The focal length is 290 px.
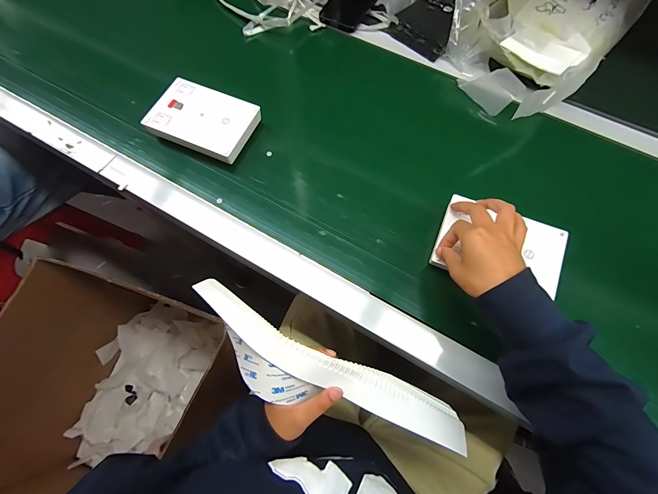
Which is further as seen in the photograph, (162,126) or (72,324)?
(72,324)

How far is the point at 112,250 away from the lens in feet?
3.97

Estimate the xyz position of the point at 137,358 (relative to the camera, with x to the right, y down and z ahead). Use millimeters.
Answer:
(-652, 380, 989)

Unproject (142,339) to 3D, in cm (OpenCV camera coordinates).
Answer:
(-64.5, 31.9, 100.2)

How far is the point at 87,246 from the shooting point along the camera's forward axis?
45.85 inches

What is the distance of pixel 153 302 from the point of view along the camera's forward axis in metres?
1.07

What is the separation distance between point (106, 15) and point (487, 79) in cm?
140.3

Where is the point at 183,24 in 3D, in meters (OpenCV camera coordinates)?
(-0.672, -1.026, 1.342)

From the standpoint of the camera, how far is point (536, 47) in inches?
18.17

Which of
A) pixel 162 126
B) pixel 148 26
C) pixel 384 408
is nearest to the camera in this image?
pixel 384 408

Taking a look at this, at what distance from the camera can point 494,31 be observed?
456 mm

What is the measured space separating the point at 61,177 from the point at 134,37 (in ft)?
3.14

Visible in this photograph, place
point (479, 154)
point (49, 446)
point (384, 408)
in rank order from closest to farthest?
point (384, 408)
point (479, 154)
point (49, 446)

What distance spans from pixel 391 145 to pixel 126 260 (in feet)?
3.82

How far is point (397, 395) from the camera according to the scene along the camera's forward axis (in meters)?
0.35

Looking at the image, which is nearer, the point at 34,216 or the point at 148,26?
the point at 34,216

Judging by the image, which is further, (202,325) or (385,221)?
(202,325)

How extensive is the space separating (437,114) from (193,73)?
4.812 ft

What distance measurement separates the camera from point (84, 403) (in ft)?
3.06

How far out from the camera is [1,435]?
2.330ft

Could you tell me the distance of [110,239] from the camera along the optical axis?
1190mm

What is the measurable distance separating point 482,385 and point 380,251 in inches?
18.58

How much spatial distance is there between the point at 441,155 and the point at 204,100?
548 mm
